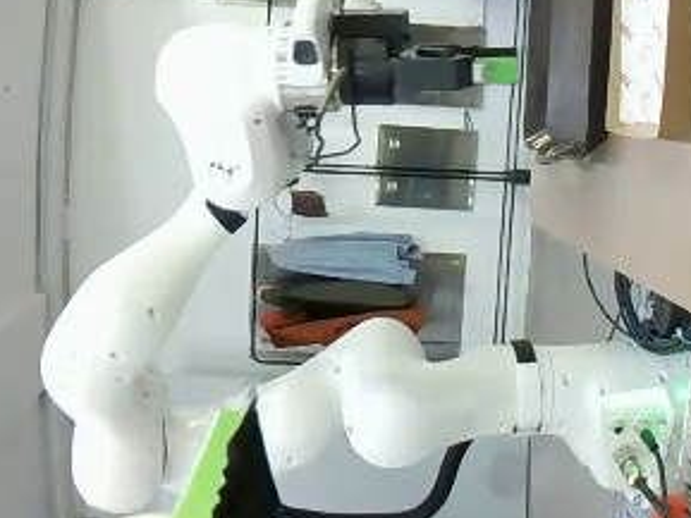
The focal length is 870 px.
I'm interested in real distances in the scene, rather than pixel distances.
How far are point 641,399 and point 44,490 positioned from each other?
13.008 ft

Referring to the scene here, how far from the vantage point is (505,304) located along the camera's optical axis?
14.882 ft

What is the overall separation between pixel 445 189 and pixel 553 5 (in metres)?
3.447

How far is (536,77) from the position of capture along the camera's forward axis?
1.088 metres

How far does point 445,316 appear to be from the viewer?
4537mm

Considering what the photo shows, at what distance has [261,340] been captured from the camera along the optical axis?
4461 mm

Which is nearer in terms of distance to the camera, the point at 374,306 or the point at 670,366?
the point at 670,366

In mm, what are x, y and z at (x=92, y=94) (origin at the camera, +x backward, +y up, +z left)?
(-4428, 842, 1361)

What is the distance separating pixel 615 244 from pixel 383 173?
367.7 cm

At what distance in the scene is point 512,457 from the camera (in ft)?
15.149

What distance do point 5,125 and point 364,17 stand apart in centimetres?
331.2

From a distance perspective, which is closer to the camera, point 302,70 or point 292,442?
point 302,70

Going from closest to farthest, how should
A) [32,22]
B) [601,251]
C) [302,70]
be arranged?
[302,70]
[601,251]
[32,22]

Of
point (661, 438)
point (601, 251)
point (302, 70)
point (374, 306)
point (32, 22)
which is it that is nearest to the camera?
point (302, 70)

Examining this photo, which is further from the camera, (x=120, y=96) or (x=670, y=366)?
(x=120, y=96)

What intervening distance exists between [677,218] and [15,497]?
3899mm

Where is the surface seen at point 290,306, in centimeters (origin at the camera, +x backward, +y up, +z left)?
(-431.8, -23.9, 27.7)

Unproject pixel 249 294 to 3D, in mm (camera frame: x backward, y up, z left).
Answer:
(-4477, -188, 497)

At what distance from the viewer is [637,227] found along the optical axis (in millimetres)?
744

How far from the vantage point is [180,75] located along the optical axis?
79.3 centimetres

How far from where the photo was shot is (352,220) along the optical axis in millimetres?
4485

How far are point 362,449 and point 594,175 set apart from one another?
39.5 cm

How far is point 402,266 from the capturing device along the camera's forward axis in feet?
13.997
